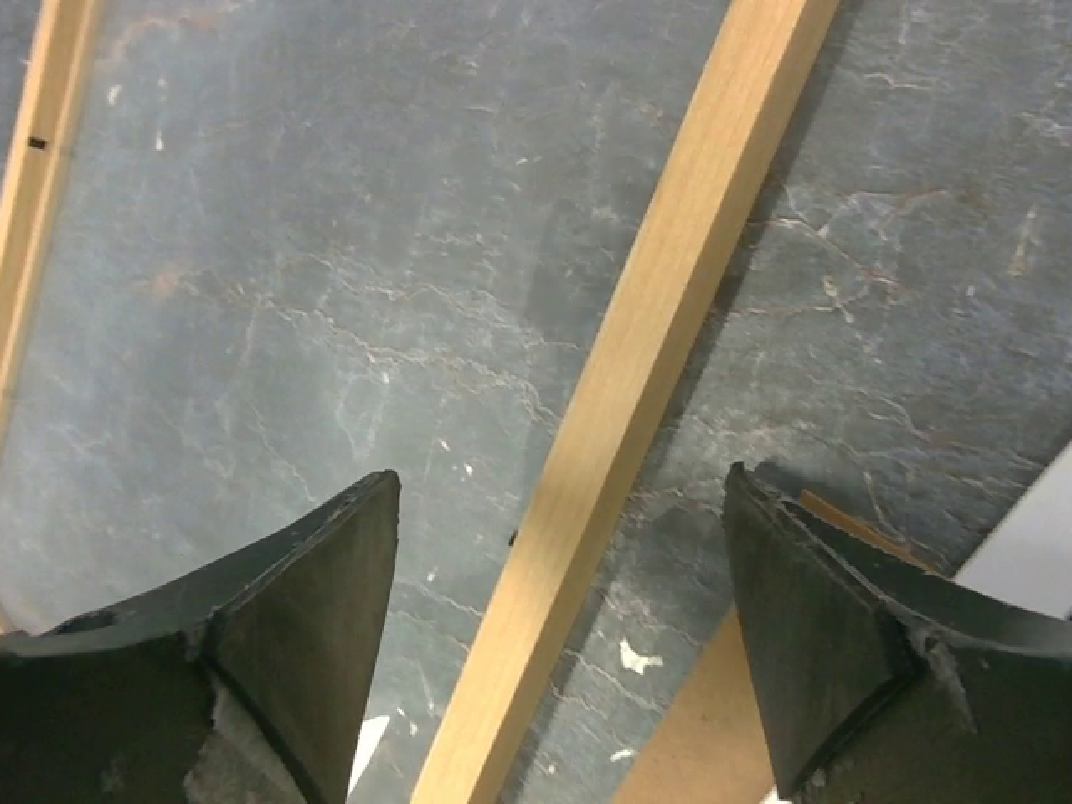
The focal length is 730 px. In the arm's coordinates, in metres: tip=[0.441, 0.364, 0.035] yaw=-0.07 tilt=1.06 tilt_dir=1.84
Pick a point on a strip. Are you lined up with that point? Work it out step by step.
Strip: at (721, 141)
Where the gripper would land if lowered straight down: (582, 484)
Offset right in the image: about 0.033 m
Offset up in the image: about 0.068 m
Image right, in the arm's axes = (cos(yaw), sin(yaw)) = (cos(-0.07), sin(-0.07)) = (0.998, -0.070)
Image up, in the arm's axes = (-sin(yaw), cos(yaw)) = (0.070, 0.998)
Move = offset right * image right + offset up * image up = 0.033 * (0.998, -0.070) + 0.068 * (0.070, 0.998) = (0.038, 0.066) m
New position = tip + move = (0.441, 0.364) + (0.038, 0.066) = (0.479, 0.430) m
Length of the move = sqrt(0.038^2 + 0.066^2) = 0.076 m
Lined up (within 0.02 m)? 0.076 >= 0.02, so no
